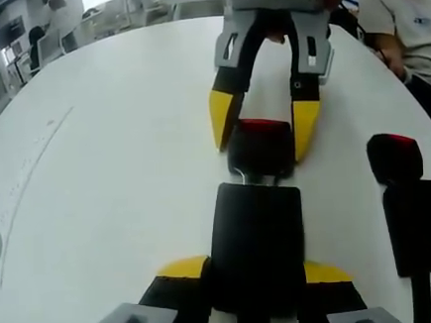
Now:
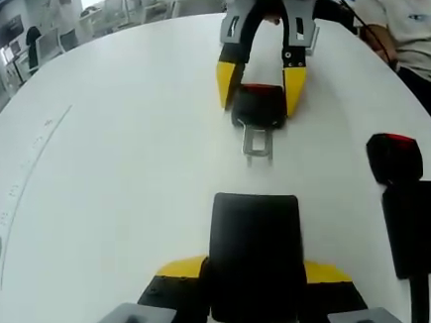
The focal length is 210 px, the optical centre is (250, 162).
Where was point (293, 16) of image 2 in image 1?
moved
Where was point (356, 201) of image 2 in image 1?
[356, 201]
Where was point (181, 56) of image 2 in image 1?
[182, 59]
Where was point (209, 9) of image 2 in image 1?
[210, 12]
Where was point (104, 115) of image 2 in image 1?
[106, 117]
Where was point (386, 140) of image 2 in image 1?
[387, 140]
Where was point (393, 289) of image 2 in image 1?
[395, 289]
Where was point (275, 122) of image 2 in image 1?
moved
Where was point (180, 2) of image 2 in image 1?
[182, 5]
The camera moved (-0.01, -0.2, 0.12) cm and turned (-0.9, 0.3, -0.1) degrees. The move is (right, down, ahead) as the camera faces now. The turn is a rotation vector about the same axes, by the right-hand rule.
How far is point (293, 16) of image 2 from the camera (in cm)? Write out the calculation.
Match in image 1: it moved, so can't triangulate
Depth by eye ≈ 17.2 cm
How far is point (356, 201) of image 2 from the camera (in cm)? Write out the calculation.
Match in image 1: (356, 201)
Lens distortion: too large to triangulate
Depth by eye ≈ 15.2 cm
